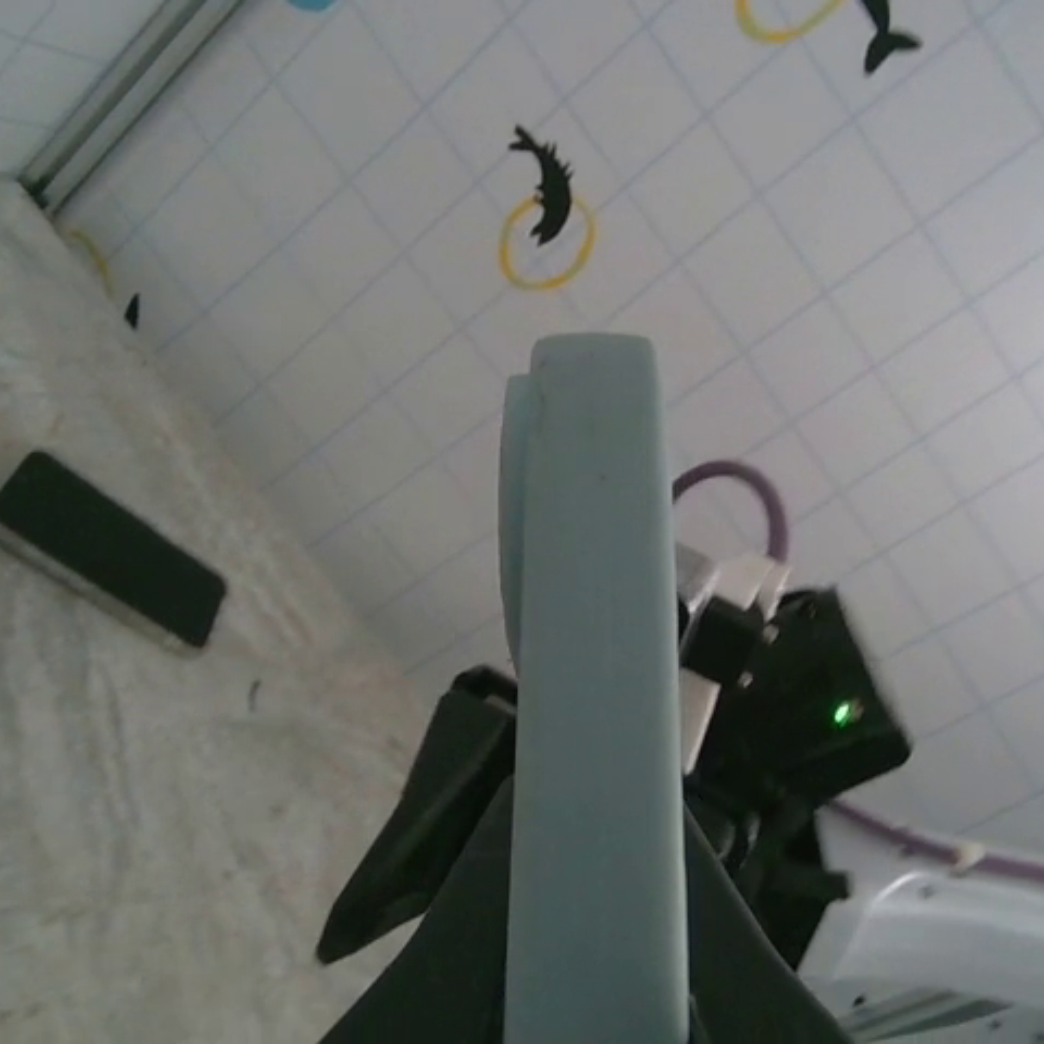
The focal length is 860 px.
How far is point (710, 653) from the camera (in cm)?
22.8
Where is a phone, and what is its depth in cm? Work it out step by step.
Location: (46, 512)
Edge pixels: (3, 483), (211, 629)
Apparent span = √((211 - 3)² + (629 - 483)²) = 254 px
True span ≈ 14.4 cm
Distance from the camera = focal length × true span / apparent span = 860 × 14.4 / 254 = 48.8 cm
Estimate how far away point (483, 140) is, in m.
0.638
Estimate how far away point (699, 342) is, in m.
0.653
